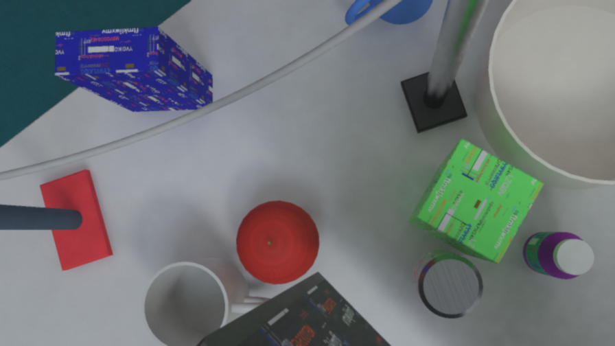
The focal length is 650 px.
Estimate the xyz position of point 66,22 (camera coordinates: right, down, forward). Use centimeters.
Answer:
(-61.2, -38.2, 165.2)

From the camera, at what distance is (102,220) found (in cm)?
71.2

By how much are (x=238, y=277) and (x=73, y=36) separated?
283 millimetres

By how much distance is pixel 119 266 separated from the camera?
71.0cm

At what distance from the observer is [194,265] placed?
1.984 feet

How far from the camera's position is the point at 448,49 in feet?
1.49

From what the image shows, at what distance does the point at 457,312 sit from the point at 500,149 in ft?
0.61

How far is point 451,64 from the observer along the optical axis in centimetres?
49.3

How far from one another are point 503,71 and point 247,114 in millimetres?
274

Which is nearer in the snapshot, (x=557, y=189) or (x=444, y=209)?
(x=444, y=209)

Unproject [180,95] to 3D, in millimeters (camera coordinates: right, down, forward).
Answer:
(-125, -76, 641)

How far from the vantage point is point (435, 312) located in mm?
537

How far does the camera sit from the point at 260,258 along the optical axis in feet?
2.02

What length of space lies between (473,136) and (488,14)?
0.13 metres

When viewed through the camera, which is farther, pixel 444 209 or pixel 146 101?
pixel 146 101

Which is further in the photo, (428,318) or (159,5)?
(159,5)

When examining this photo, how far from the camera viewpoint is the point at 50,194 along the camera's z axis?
711mm
